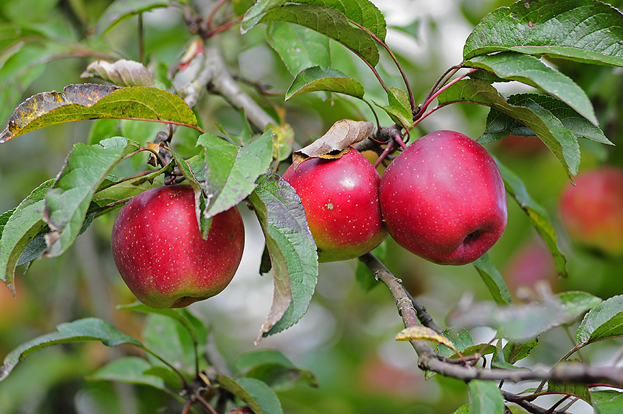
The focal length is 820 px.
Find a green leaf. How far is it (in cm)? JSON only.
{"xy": [286, 252], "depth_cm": 42.8}
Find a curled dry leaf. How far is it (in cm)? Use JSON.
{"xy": [335, 140], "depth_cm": 47.6}
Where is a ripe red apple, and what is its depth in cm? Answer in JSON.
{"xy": [445, 198], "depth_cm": 45.2}
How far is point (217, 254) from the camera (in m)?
0.47
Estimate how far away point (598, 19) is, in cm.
44.2
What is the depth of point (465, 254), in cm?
47.1
